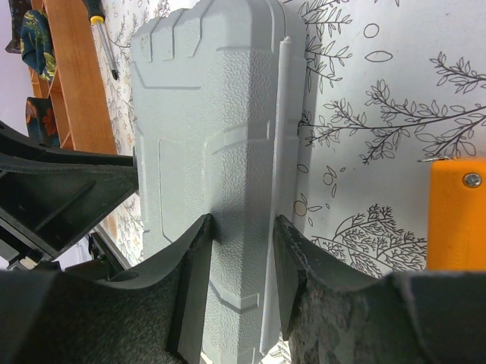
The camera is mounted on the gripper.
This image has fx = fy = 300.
Q1. Should the gripper move right or left so that it ends up farther from the orange tray @ (68, 83)? Answer in JSON.
A1. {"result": "right"}

Q2. If we want the gripper closer to the screwdriver @ (96, 20), do we nudge it right or left? Answer in JSON.
A2. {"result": "left"}

Q3. When the orange tray @ (68, 83) is moved to the screwdriver @ (96, 20), is the motion up or down in the image? Answer in JSON.
A3. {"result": "up"}

